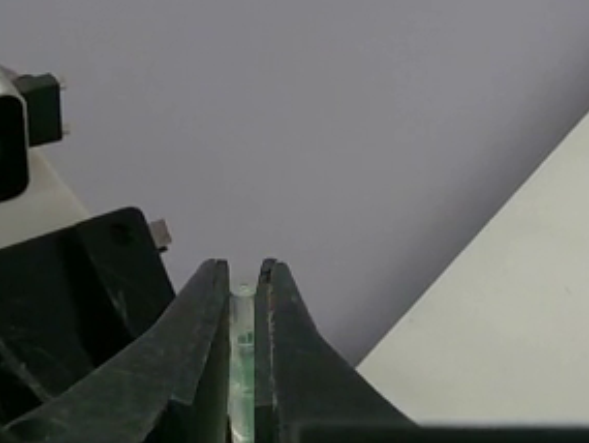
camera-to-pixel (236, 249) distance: 0.788 m
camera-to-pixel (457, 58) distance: 0.819 m
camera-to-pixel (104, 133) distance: 0.738 m
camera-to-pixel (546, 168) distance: 0.798 m
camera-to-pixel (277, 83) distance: 0.774 m
